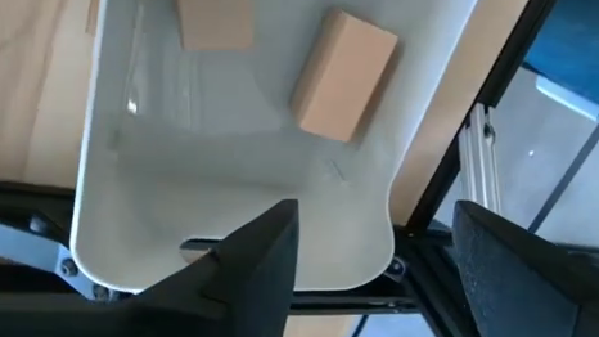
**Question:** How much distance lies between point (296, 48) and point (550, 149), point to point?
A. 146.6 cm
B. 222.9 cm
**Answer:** A

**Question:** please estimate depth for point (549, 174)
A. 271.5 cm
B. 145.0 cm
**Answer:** B

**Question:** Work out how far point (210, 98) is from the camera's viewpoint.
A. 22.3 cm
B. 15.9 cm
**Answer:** A

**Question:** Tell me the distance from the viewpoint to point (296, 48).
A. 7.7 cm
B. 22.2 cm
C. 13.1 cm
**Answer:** B

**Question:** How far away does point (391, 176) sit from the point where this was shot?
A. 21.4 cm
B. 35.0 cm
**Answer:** A

